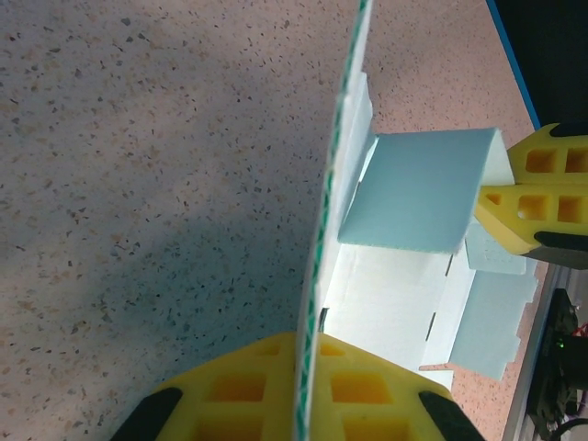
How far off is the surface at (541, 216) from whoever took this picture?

5.5 inches.

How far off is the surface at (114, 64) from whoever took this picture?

6.5 inches.

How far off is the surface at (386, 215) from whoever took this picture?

4.6 inches.

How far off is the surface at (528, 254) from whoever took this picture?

6.0 inches.

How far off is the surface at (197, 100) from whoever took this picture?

7.5 inches.

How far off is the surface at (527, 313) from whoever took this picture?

16.8 inches.

